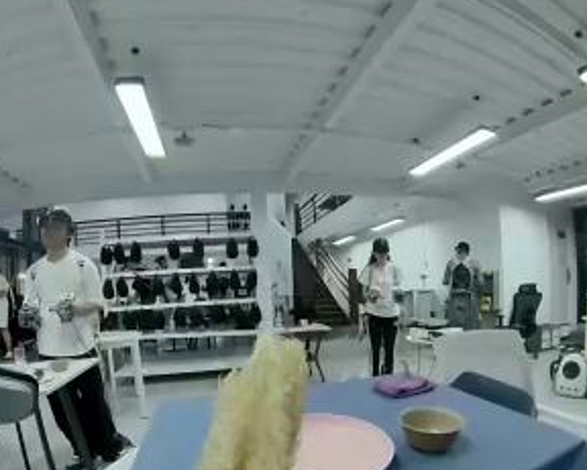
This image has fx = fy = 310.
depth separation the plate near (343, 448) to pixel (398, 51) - 1.79 m.
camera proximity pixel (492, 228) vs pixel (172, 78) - Pixel (172, 78).
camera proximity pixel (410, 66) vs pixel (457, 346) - Pixel (457, 346).
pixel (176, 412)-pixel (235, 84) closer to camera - Pixel (176, 412).
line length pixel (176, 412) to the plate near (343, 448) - 0.41 m.
